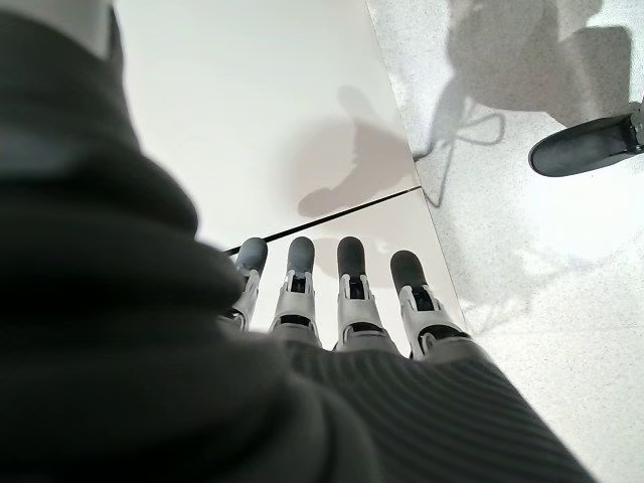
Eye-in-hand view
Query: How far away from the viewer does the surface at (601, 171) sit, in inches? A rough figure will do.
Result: 15 inches
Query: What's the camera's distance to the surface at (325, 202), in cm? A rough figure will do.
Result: 23 centimeters
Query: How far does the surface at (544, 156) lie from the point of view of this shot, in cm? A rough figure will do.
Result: 40 centimeters
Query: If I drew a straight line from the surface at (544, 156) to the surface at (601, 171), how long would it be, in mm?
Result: 66 millimeters
